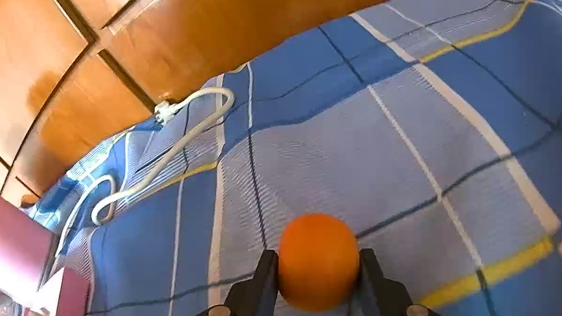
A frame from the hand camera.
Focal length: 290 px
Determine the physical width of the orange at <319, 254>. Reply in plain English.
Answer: 1.2 inches or so.
